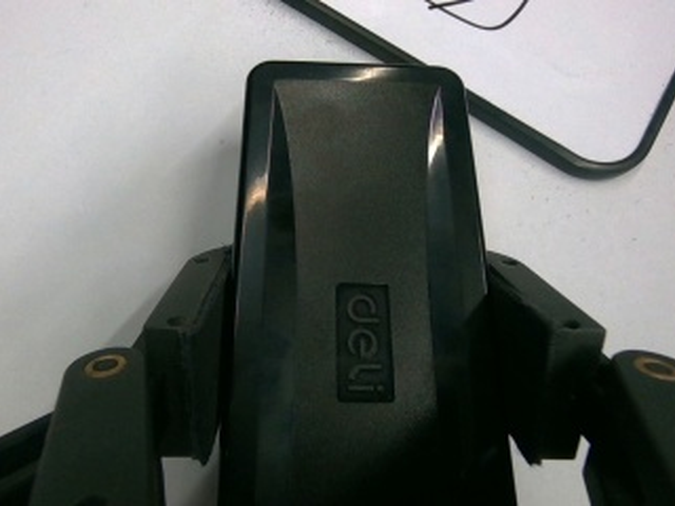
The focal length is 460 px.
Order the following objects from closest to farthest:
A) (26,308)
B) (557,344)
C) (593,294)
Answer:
(557,344) < (26,308) < (593,294)

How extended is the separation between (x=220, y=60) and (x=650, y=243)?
14.1 cm

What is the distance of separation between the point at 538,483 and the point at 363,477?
52mm

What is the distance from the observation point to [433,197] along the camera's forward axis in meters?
0.09

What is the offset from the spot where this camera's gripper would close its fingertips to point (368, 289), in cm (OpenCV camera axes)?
(0.2, -0.1, -3.5)

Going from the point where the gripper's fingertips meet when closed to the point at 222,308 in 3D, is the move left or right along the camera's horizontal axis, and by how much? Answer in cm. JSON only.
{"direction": "left", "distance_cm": 2.2}

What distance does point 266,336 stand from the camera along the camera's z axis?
0.247ft

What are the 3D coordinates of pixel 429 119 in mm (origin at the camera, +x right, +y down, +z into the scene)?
(18, -27, 92)

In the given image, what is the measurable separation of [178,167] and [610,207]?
0.13 meters

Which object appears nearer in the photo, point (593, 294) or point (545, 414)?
point (545, 414)

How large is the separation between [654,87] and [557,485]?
130 millimetres

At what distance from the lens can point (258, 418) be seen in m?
0.07

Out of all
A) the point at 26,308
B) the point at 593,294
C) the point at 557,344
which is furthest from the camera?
the point at 593,294

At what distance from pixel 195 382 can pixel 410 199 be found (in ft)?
0.16

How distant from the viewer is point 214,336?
7.2cm

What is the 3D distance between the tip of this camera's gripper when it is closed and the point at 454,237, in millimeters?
36

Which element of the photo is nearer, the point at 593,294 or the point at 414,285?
the point at 414,285

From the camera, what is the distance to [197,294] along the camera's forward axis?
0.07 m

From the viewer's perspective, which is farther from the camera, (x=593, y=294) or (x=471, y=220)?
(x=593, y=294)

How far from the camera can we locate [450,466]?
0.235ft

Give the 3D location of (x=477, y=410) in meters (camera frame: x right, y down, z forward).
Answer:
(0.022, 0.025, 0.075)

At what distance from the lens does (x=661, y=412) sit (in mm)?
56

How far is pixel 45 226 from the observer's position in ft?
0.39

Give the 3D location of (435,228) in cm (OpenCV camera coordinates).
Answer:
(1.8, -0.4, 8.4)

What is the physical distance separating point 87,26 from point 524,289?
0.485 ft

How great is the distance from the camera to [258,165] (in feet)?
0.28

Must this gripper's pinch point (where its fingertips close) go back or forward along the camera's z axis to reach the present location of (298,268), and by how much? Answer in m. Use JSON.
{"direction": "back", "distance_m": 0.034}
